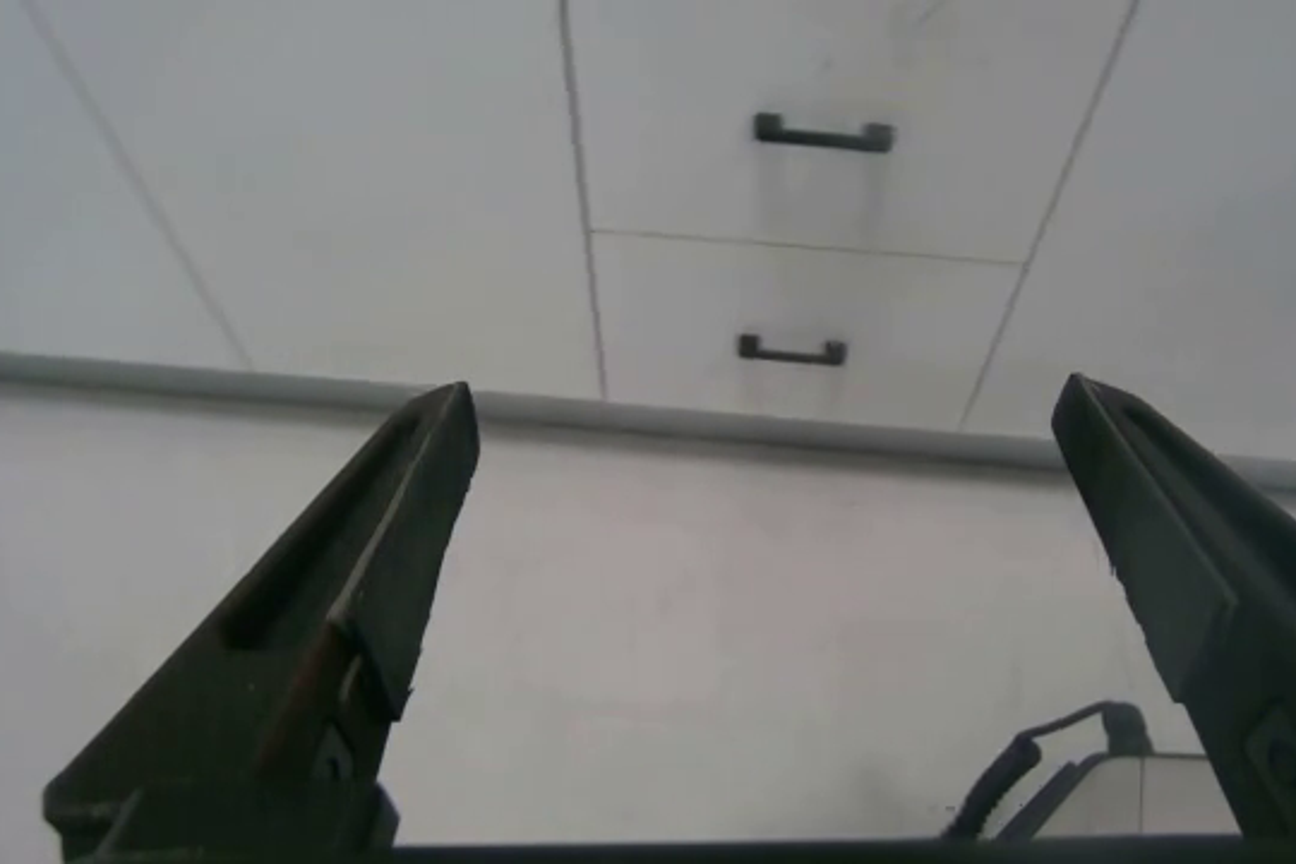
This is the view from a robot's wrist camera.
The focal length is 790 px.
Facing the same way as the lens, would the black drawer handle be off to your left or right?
right

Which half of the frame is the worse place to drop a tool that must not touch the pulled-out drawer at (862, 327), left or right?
right

